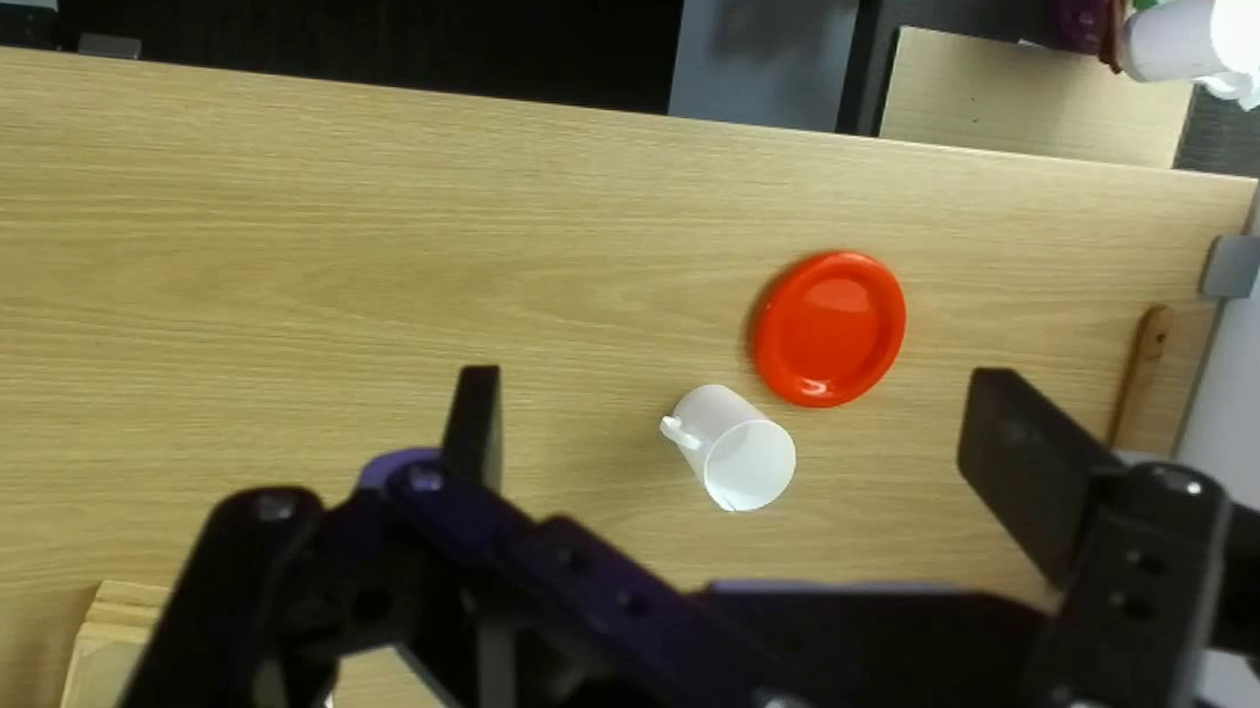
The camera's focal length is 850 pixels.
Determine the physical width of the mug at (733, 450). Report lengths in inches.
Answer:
2.7 inches, roughly.
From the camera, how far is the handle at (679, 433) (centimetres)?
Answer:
64.0 centimetres from the camera.
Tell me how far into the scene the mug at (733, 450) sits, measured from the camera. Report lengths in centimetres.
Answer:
Close to 62.6 centimetres.
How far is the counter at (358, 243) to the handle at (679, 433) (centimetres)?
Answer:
Looks like 27.4 centimetres.
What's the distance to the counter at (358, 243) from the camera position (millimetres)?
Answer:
Roughly 606 millimetres from the viewpoint.
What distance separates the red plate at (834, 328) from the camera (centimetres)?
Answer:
It's about 70.3 centimetres away.
